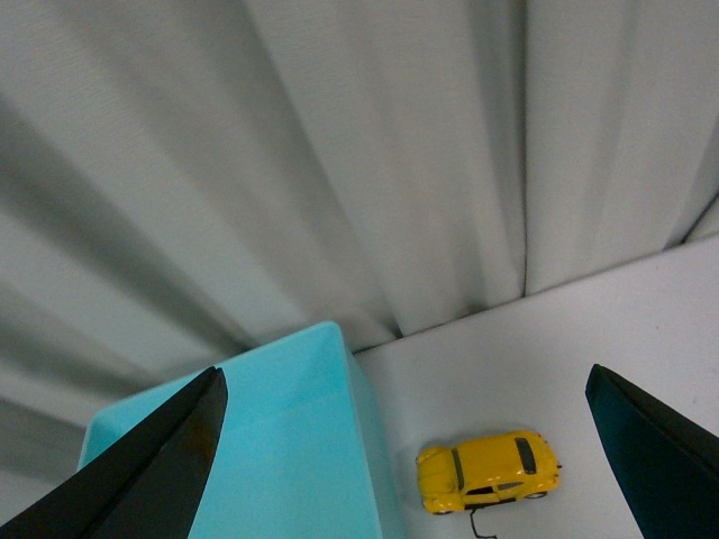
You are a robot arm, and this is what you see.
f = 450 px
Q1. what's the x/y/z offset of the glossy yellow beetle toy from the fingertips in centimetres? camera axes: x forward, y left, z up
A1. (21.8, -10.0, -11.6)

